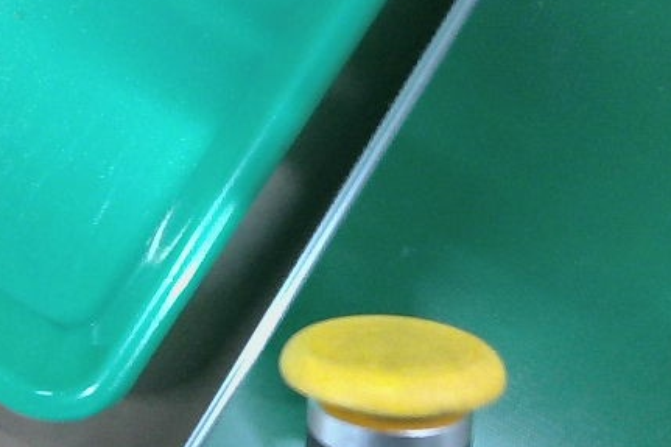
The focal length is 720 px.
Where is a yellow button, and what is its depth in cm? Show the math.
Location: (380, 366)
Endpoints: (280, 361), (504, 374)
Span in the image = sqrt((504 - 280)**2 + (374 - 361)**2) = 224 px
Real span ~ 4.3 cm
Depth = focal length * real span / span in the image = 720 * 4.3 / 224 = 13.8 cm
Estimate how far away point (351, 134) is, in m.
0.238
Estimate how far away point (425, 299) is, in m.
0.178
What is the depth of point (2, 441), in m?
0.259
